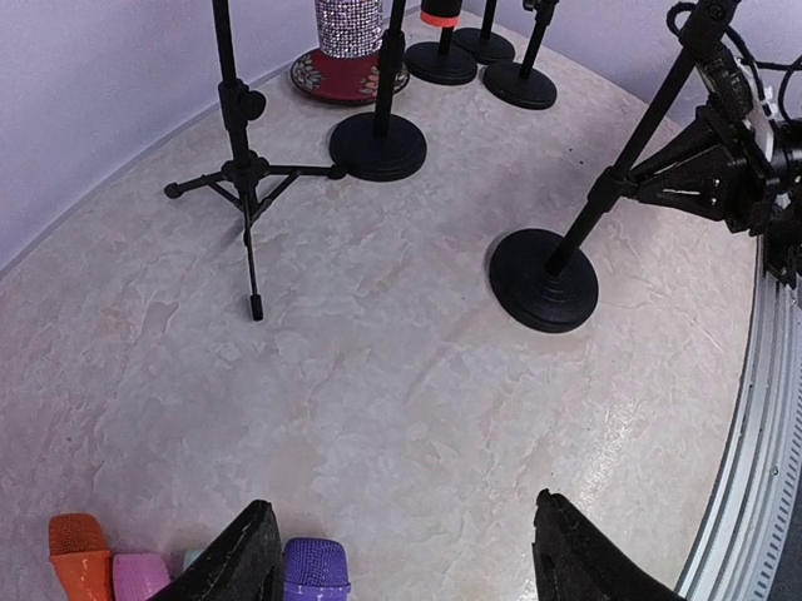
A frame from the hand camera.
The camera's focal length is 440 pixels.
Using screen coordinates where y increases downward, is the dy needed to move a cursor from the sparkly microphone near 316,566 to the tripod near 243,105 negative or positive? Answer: negative
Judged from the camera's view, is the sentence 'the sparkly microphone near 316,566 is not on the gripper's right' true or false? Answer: true
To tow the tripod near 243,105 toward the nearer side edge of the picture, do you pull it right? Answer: no
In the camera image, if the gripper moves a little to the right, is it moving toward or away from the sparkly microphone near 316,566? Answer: away from
